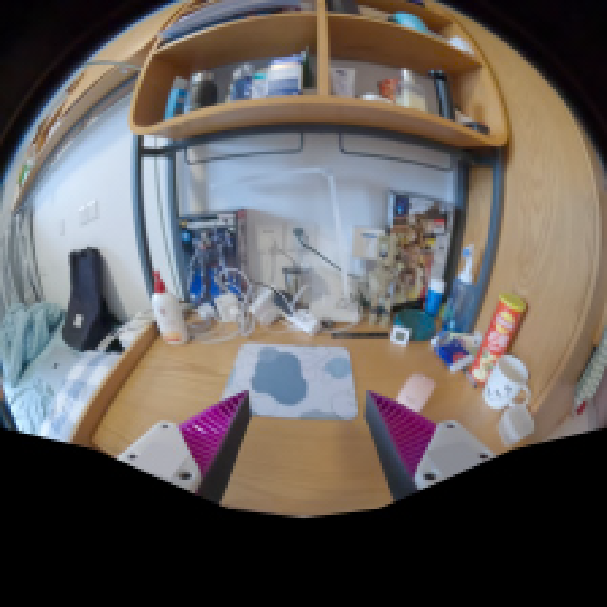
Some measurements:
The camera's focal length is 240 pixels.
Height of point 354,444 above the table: 0.000 meters.
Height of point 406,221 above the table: 0.287 meters.
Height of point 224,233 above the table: 0.249 meters.
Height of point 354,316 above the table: 0.018 meters.
